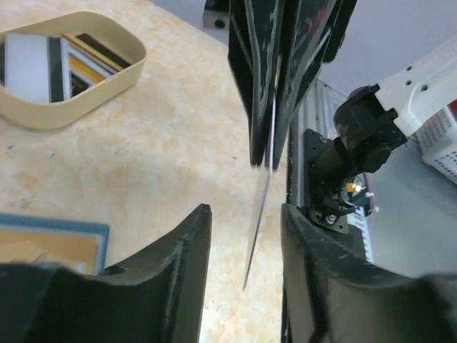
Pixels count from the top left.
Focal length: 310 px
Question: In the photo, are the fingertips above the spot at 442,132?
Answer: no

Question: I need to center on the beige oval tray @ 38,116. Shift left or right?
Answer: left

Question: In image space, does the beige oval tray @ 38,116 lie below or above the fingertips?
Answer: above

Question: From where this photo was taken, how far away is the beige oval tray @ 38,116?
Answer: 288 millimeters

